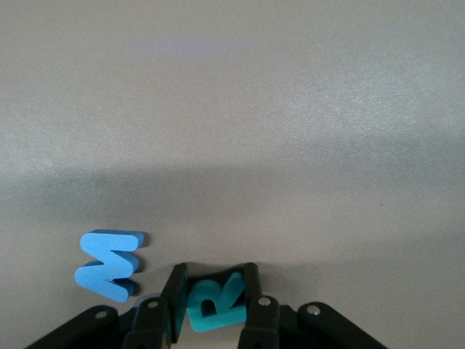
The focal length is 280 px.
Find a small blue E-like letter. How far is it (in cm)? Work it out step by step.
Position in the image: (104, 276)
Edge pixels: (101, 294), (113, 230)
Apparent size = sqrt((113 - 101)**2 + (294 - 230)**2) = 65 px
Actual size ~ 3.6 cm
Distance = focal length * actual size / apparent size = 280 * 3.6 / 65 = 15.5 cm
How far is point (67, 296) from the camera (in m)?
0.163
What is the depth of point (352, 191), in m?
0.153
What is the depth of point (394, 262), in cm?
15.5
